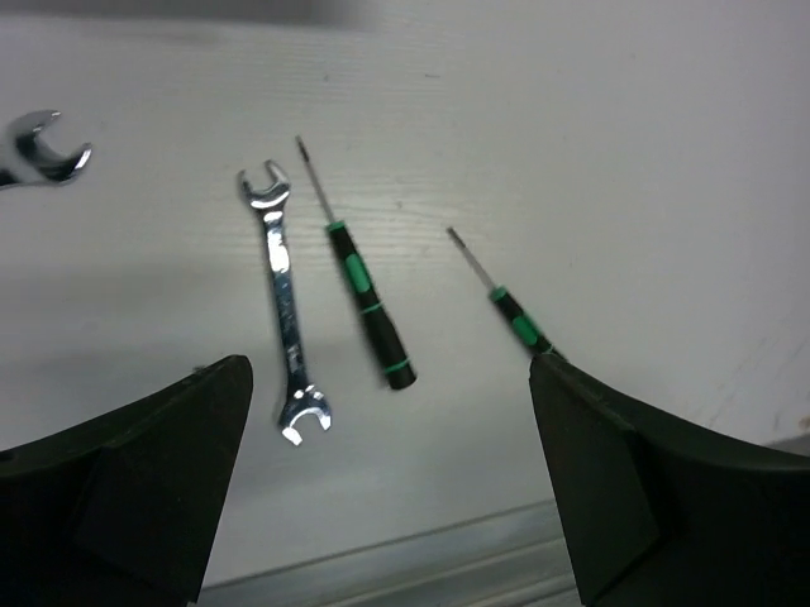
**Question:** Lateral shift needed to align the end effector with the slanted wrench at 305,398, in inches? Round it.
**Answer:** left by 2

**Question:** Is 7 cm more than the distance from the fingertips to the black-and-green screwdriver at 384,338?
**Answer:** no

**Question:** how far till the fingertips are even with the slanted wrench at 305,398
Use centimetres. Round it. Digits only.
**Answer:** 5

